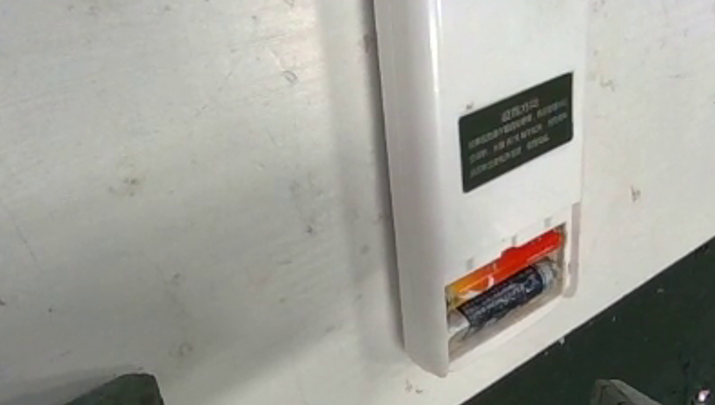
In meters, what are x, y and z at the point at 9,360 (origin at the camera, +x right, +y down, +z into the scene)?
(-0.059, 0.027, 0.134)

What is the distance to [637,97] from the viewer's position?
235mm

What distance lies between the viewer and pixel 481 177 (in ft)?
0.563

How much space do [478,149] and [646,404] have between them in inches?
2.66

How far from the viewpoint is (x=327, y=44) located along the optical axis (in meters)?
0.159

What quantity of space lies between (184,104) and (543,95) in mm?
80

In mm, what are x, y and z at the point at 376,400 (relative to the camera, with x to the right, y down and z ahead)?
(5, 50, 196)

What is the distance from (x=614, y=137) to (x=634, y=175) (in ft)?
0.067

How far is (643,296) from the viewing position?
0.274 m

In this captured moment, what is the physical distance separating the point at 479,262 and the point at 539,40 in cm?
5.0

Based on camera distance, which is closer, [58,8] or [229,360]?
[58,8]

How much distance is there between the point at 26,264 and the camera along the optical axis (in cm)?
13.2

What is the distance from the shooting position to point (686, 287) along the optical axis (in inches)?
11.52

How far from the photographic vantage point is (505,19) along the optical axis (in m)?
0.163

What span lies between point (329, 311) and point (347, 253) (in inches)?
0.55

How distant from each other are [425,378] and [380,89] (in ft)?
0.265

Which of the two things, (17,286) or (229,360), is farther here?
(229,360)

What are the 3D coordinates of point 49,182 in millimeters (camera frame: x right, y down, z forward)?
(-50, -3, 132)

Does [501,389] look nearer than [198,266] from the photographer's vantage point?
No

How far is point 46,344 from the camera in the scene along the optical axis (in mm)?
137

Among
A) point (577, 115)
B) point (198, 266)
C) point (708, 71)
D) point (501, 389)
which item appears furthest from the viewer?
point (708, 71)

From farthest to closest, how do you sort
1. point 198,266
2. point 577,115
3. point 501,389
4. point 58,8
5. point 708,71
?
point 708,71
point 501,389
point 577,115
point 198,266
point 58,8

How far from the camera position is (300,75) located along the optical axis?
157 mm
